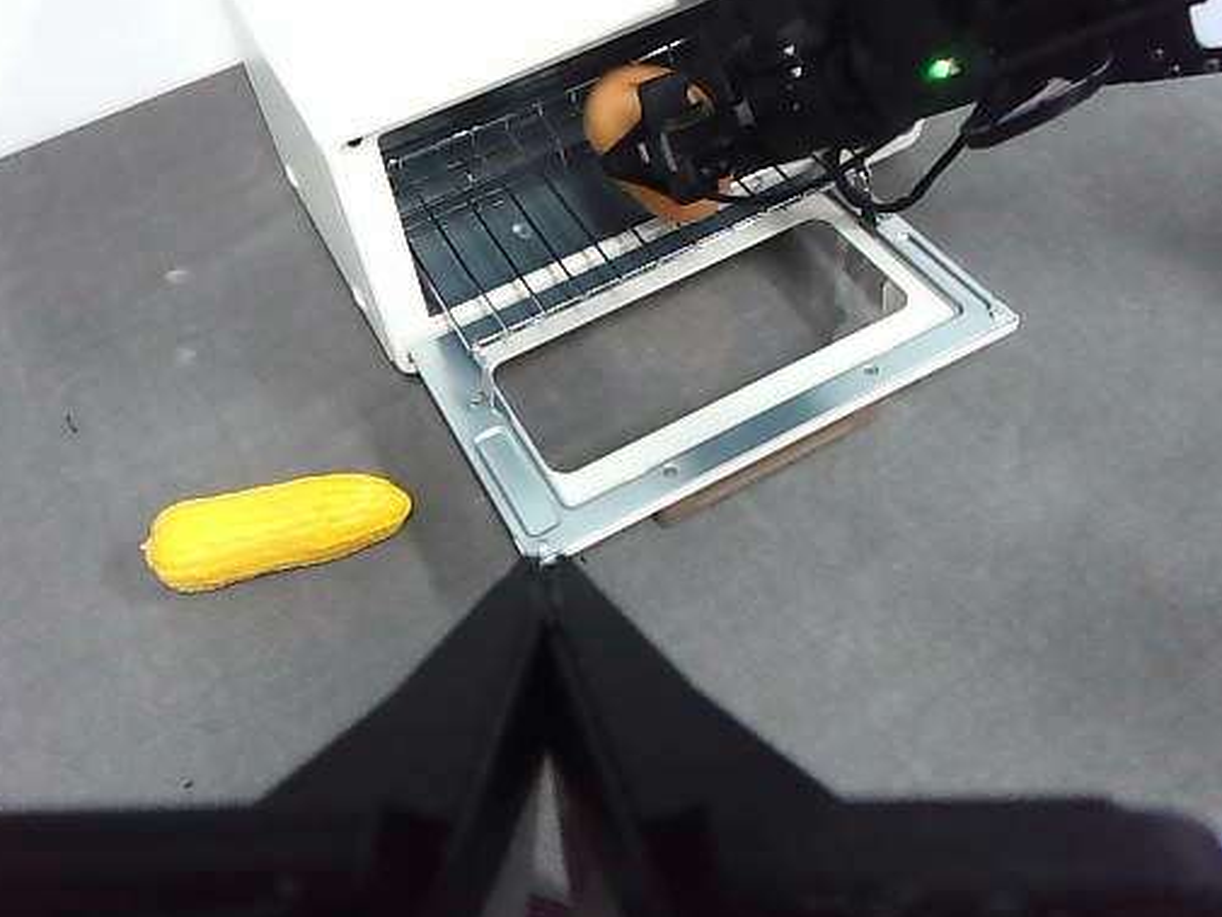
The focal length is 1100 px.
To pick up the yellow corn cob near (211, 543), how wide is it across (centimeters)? Probably around 4.3 cm.
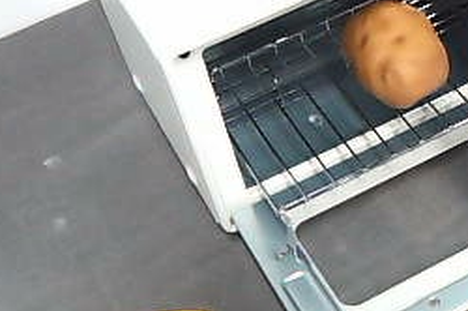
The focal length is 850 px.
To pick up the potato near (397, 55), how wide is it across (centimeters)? Probably around 6.0 cm.
